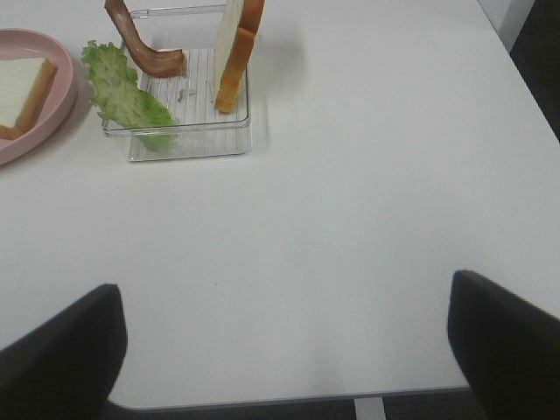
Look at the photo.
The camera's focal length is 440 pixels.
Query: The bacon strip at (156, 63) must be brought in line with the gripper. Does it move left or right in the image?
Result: right
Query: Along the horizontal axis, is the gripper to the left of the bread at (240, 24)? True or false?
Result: False
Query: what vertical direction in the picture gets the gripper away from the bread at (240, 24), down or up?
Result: down
